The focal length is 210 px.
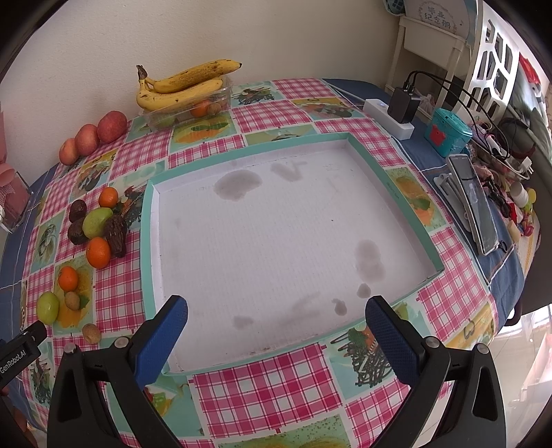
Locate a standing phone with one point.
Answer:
(473, 203)

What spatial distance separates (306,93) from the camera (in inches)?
15.10

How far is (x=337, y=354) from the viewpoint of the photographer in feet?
0.522

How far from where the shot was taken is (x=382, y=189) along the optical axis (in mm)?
235

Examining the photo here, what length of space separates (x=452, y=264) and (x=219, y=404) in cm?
29.7

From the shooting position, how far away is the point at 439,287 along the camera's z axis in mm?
182

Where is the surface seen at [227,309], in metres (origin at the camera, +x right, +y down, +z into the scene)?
(-0.042, 0.065, 0.178)

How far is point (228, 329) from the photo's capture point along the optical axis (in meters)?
0.170

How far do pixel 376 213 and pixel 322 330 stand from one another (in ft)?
0.479

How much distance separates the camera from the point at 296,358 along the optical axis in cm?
15.9

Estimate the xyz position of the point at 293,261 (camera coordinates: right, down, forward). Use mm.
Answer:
(18, 23, 200)

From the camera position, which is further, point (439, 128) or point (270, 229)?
point (439, 128)

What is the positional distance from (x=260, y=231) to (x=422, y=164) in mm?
291

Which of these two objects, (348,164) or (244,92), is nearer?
(348,164)

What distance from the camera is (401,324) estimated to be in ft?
0.236

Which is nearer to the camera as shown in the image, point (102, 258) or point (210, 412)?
point (210, 412)

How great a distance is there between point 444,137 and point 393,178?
0.186m

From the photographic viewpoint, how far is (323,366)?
154 millimetres

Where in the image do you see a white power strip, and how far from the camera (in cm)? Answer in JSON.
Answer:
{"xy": [388, 119], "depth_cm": 30.7}
